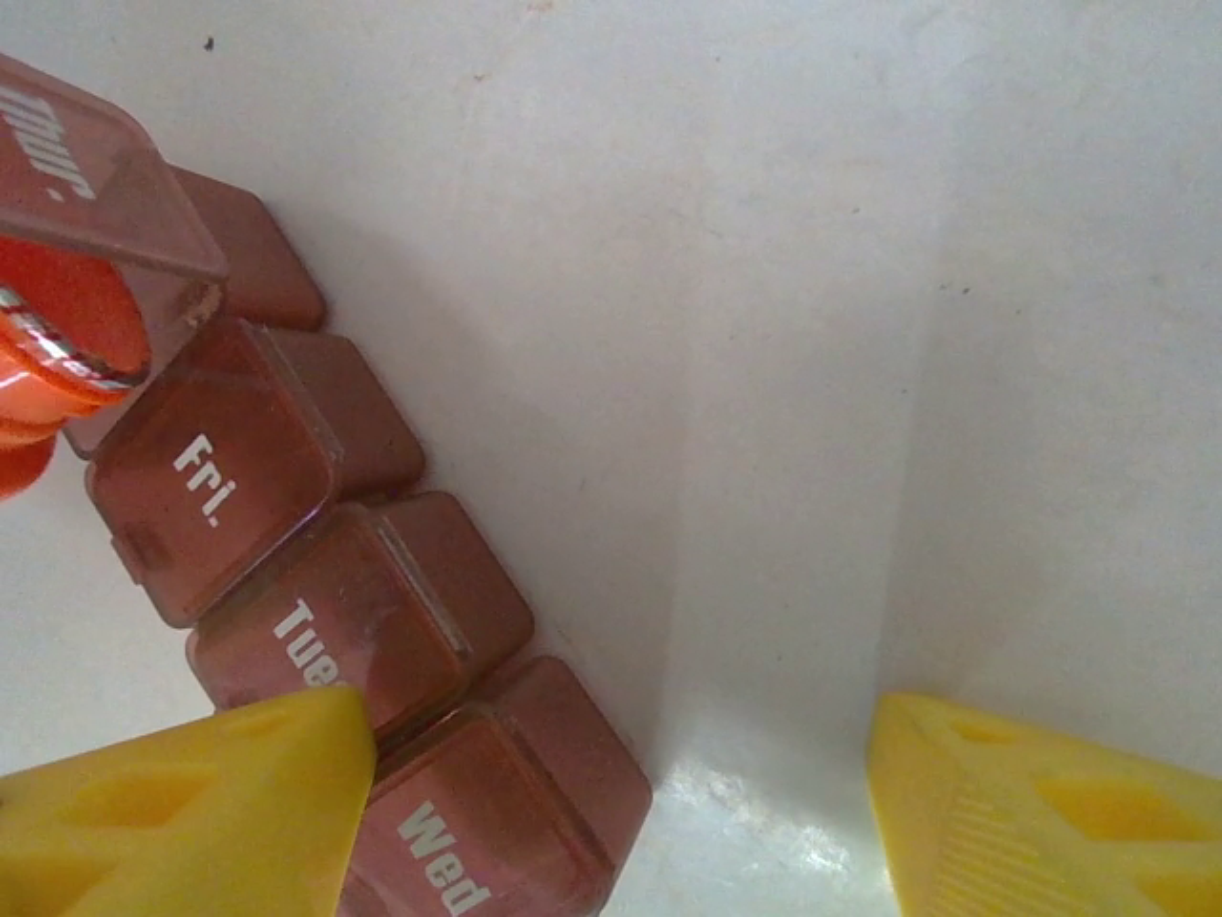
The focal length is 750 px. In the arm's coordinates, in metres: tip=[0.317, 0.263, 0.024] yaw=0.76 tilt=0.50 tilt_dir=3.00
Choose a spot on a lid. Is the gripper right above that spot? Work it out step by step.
Lid: at (218, 463)
Where the gripper would land: (645, 691)
Gap right in the picture ≈ -0.050 m
Gap up in the picture ≈ 0.033 m
Picture right, in the arm's axes = (cos(yaw), sin(yaw)) = (cos(0.76), sin(0.76)) = (0.725, 0.689)
Picture up, in the arm's axes = (-sin(yaw), cos(yaw)) = (-0.689, 0.725)
Move = gap right * picture right + gap up * picture up = -0.050 * (0.725, 0.689) + 0.033 * (-0.689, 0.725) = (-0.059, -0.011) m
Target = tip + move = (0.317, 0.263) + (-0.059, -0.011) = (0.258, 0.252) m
Length of the move = sqrt((-0.059)^2 + (-0.011)^2) = 0.060 m
Lined up (within 0.02 m)? 0.060 >= 0.02, so no
